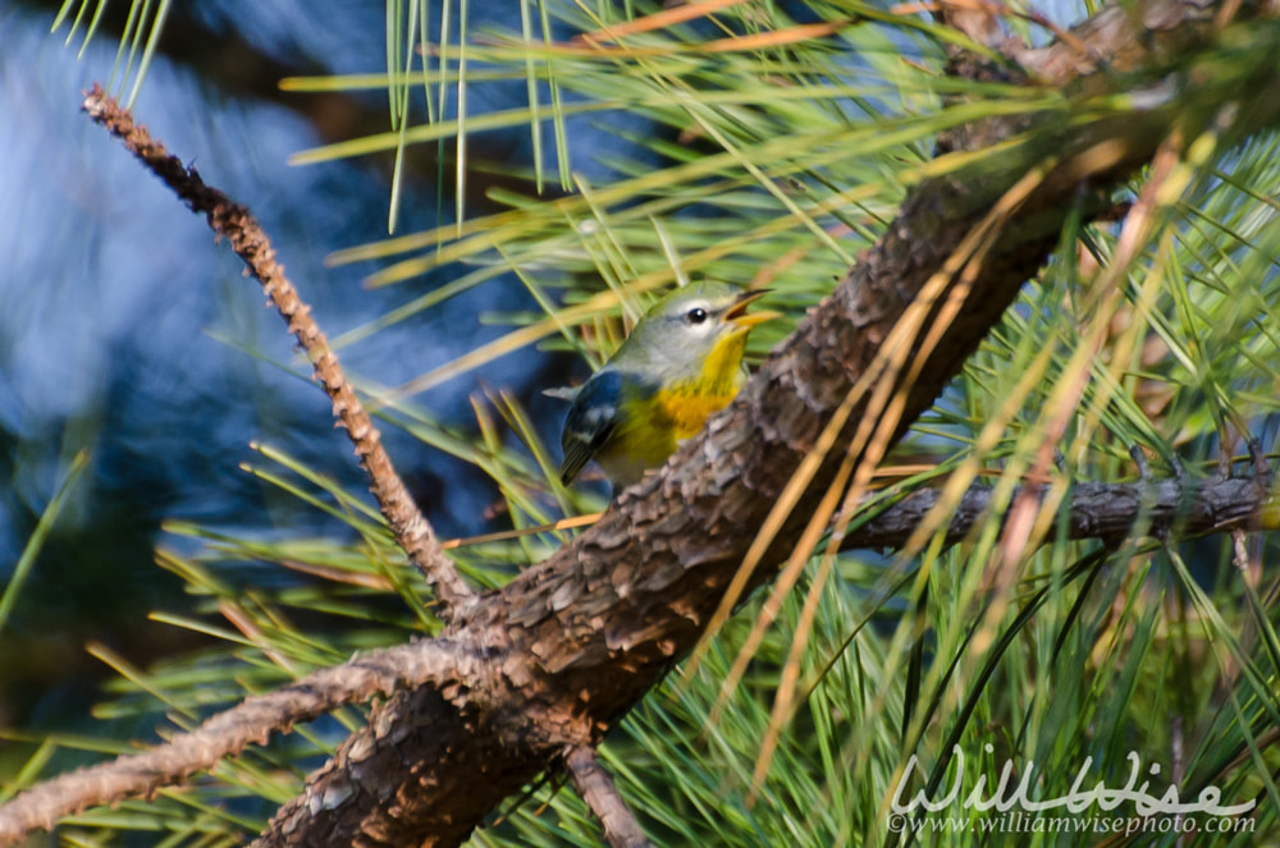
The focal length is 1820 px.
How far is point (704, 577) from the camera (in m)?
0.28
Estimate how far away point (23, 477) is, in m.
0.43
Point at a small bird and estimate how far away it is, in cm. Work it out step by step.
Position in the image: (661, 383)
Edges: (566, 485), (755, 290)
Size in pixels = √((755 − 566)² + (485 − 290)²) = 272 px
Real size ≈ 6.5 cm
Distance = focal length × real size ÷ size in pixels = 1820 × 6.5 ÷ 272 = 43.5 cm
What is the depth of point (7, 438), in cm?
43.7
